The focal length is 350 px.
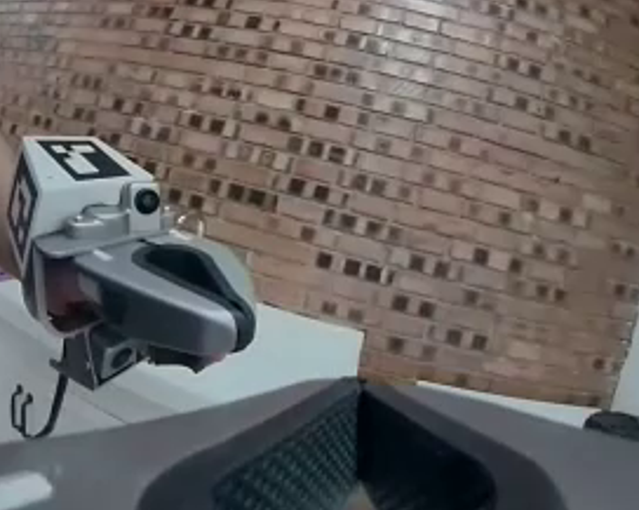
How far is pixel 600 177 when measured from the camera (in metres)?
0.862

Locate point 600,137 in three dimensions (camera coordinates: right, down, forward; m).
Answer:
(0.862, -0.344, 0.854)

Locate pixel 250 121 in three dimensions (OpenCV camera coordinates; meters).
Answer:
(-0.216, -0.399, 1.022)

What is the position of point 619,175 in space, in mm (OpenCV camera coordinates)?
(921, -224, 851)

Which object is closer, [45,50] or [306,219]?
[306,219]

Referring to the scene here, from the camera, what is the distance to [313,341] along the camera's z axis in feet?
3.057

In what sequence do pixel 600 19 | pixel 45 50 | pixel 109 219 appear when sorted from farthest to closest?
pixel 45 50 → pixel 600 19 → pixel 109 219

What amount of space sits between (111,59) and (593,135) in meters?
1.669

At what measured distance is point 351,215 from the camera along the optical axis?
3.231 ft

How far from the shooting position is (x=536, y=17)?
862 millimetres

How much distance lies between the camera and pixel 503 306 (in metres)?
0.930

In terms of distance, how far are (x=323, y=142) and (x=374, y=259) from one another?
36.9 centimetres

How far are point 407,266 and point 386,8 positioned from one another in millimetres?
810

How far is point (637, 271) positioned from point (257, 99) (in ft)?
4.296

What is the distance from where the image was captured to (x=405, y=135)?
95.0 centimetres

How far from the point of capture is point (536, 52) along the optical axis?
2.856ft

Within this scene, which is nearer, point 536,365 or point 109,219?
point 109,219

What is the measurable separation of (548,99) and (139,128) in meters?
1.316

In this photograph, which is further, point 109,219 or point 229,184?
point 229,184

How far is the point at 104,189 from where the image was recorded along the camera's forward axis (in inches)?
7.35

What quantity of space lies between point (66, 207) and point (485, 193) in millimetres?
973

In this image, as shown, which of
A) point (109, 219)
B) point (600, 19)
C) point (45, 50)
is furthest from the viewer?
point (45, 50)

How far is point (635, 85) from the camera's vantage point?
2.687 feet
